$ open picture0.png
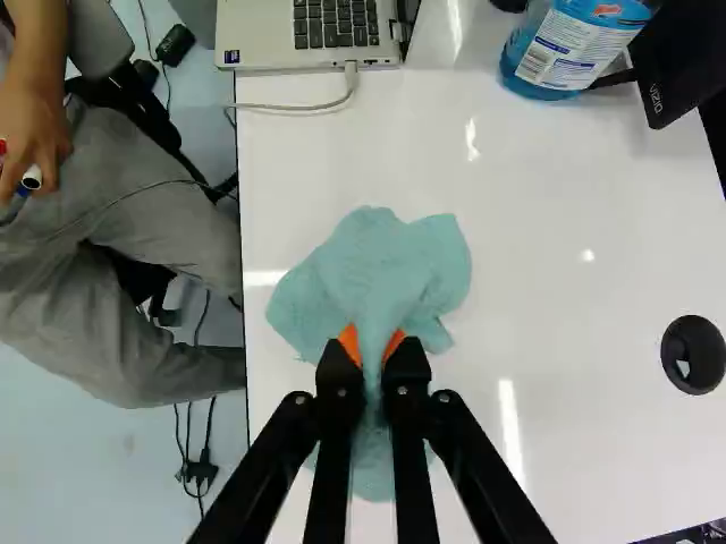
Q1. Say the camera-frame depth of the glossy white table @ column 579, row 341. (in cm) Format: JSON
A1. {"estimate_cm": 29.1}

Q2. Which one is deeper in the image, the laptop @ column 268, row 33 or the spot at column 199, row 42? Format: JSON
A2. {"estimate": "spot at column 199, row 42"}

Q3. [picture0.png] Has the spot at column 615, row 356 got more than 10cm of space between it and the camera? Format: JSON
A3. {"estimate": true}

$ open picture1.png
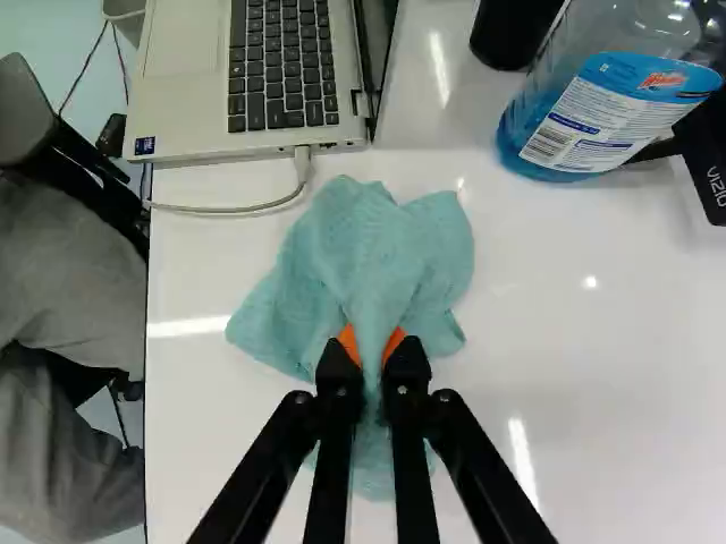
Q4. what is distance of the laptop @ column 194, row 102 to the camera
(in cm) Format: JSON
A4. {"estimate_cm": 24.9}

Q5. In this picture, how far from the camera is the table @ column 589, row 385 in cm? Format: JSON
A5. {"estimate_cm": 21.3}

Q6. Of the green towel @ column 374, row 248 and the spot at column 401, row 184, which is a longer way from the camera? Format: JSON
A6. {"estimate": "spot at column 401, row 184"}

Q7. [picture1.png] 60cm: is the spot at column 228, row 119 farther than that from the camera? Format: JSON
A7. {"estimate": false}

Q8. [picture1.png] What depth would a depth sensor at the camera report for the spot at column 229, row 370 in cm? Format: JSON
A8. {"estimate_cm": 21.0}

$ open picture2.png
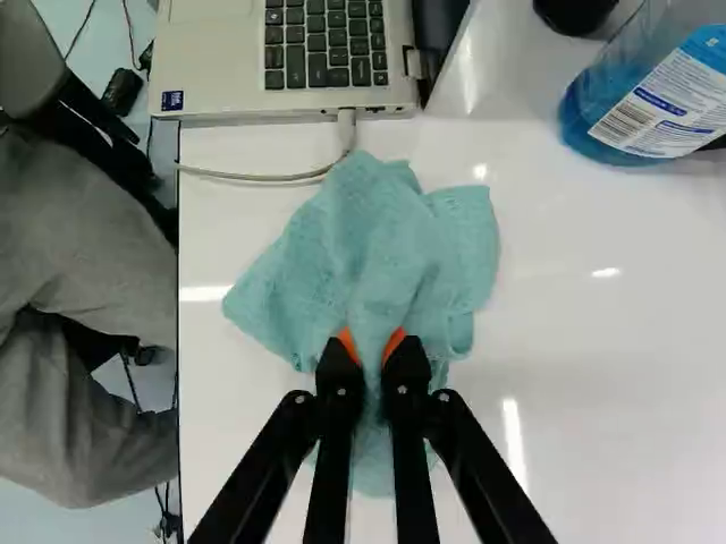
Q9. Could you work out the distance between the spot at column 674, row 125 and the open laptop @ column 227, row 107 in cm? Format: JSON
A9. {"estimate_cm": 32.4}

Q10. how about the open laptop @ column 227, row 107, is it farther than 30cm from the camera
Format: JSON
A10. {"estimate": false}

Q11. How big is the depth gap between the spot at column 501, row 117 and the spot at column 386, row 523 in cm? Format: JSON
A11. {"estimate_cm": 4.5}

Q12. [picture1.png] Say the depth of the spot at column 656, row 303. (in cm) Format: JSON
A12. {"estimate_cm": 22.8}

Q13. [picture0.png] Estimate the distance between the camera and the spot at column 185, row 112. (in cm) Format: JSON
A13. {"estimate_cm": 114.5}

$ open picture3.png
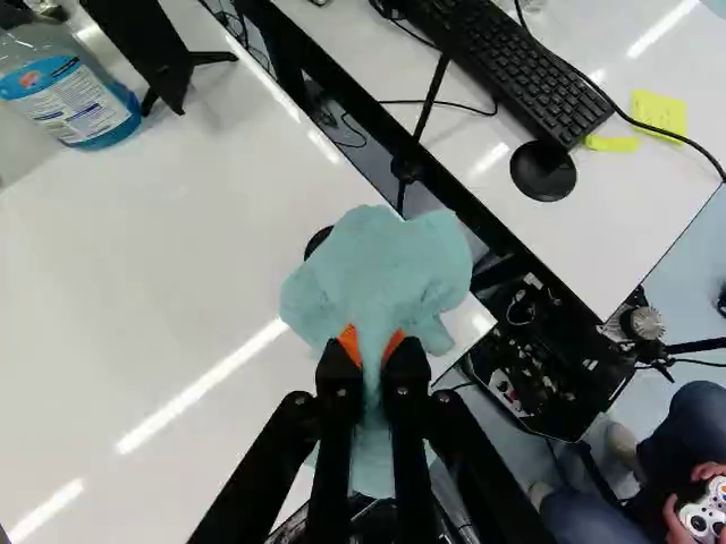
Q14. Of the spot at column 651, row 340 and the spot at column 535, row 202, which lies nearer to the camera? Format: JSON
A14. {"estimate": "spot at column 535, row 202"}

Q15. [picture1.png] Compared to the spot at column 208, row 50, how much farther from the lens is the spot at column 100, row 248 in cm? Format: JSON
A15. {"estimate_cm": 16.5}

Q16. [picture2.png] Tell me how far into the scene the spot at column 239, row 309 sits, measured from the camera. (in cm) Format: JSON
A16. {"estimate_cm": 18.2}

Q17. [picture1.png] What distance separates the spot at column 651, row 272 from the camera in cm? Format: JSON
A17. {"estimate_cm": 23.4}

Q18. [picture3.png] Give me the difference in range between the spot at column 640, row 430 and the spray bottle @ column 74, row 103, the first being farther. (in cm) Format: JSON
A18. {"estimate_cm": 73.3}

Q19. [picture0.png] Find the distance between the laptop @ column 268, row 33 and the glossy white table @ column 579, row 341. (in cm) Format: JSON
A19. {"estimate_cm": 50.3}

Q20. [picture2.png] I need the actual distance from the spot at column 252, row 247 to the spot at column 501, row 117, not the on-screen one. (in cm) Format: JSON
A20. {"estimate_cm": 23.8}

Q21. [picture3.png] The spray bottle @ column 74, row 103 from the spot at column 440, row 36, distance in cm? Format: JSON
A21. {"estimate_cm": 46.1}

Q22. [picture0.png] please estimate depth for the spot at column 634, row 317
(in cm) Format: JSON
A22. {"estimate_cm": 29.5}

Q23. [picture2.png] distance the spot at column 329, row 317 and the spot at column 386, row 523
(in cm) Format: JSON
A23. {"estimate_cm": 15.2}

